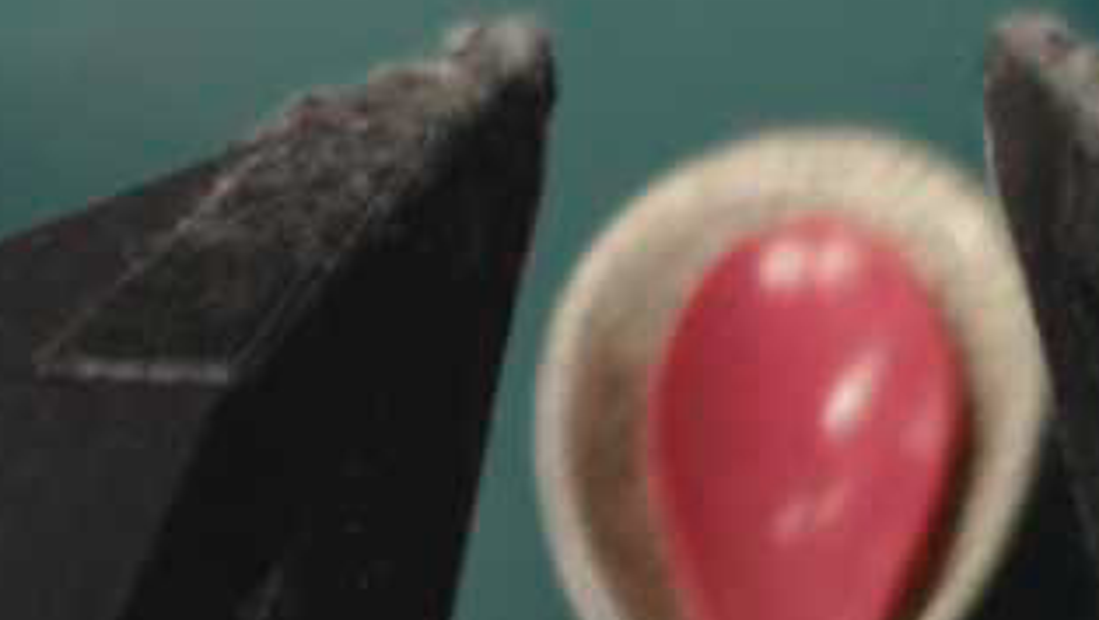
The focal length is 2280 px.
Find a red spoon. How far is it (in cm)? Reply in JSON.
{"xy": [810, 418], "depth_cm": 29.0}
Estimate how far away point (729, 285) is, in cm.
30.2
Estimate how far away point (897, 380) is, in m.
0.287
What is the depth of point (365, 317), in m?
0.119
